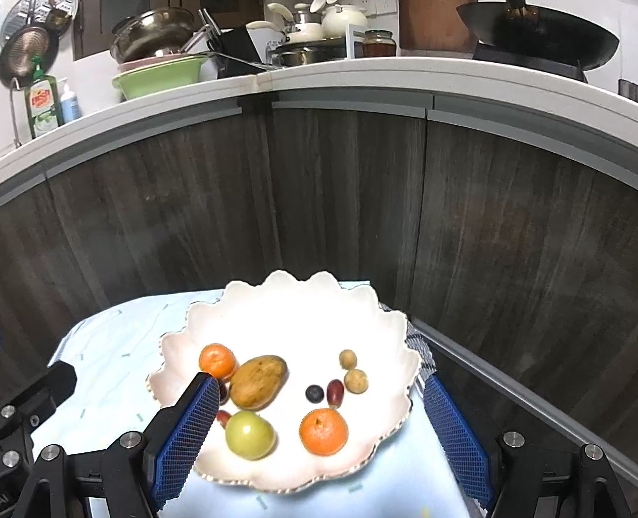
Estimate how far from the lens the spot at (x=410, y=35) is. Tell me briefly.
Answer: 75.3 cm.
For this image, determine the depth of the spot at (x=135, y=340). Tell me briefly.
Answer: 40.7 cm or so.
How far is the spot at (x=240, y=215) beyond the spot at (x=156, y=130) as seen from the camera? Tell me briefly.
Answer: 19.4 cm behind.
